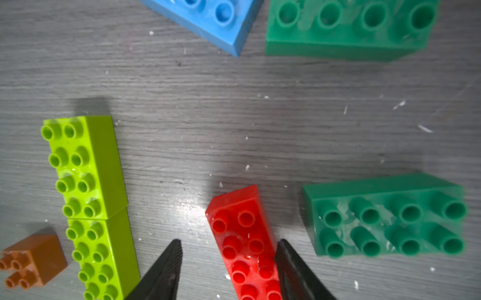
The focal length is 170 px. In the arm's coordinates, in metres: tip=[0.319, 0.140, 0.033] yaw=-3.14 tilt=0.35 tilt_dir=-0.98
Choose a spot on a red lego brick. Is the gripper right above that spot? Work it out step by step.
Red lego brick: pixel (242, 239)
Going straight down, the gripper lands at: (232, 247)
Gap right in the picture ≈ 0.006 m
Gap up in the picture ≈ 0.007 m
Picture right, in the arm's axes = (cos(yaw), sin(yaw)) = (cos(-3.14), sin(-3.14)) = (-1.000, -0.002)
Picture up, in the arm's axes = (-sin(yaw), cos(yaw)) = (0.002, -1.000)
Move = gap right · picture right + gap up · picture up = 0.006 · (-1.000, -0.002) + 0.007 · (0.002, -1.000) = (-0.006, -0.007) m
Goal = tip + move = (0.319, 0.140) + (-0.006, -0.007) = (0.313, 0.133) m
Length of the move = √((-0.006)² + (-0.007)²) = 0.009 m
Lined up (within 0.02 m)? 0.009 < 0.02, so yes
